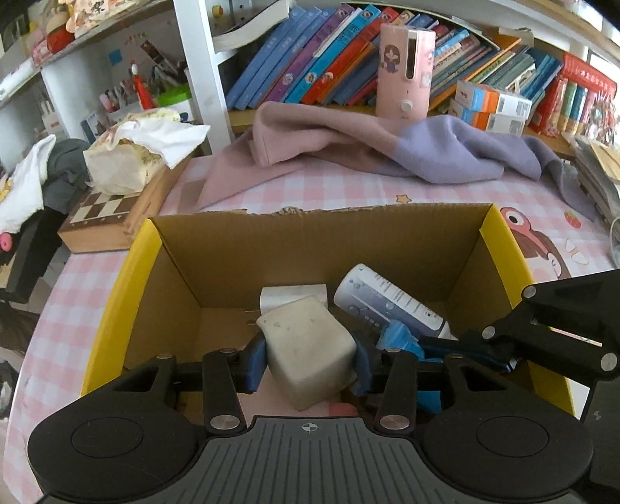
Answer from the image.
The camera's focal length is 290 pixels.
10 centimetres — is the cardboard box located at [217, 268] closer than that to the camera?
no
What depth would a depth sensor at the camera report for the pink dispenser located at [405, 70]? No need to be exact. Write numbers in words.
thirty-two centimetres
how far away is the chessboard box located at [112, 217] from the camera in this shot
No need to be exact. Write numbers in words.
twenty-nine centimetres
distance from camera to the tissue pack located at [128, 159]? No need to be exact. Write numbers in words.
twenty-seven centimetres
Work out how far the white tube located at [388, 301] is from the camera's viewpoint. No need to be exact. Write numbers in words.
seventeen centimetres
I'd like the distance from the camera to the point at [134, 283]. No need to be exact. Write numbers in words.
fifteen centimetres
Tell me how far into the scene the point at [246, 335] sits, measured from the camera. No need to be exact. Write numbers in words.
twenty-four centimetres
The point at [478, 222] is how far from the camera? No need to be exact. Write numbers in words.
seventeen centimetres
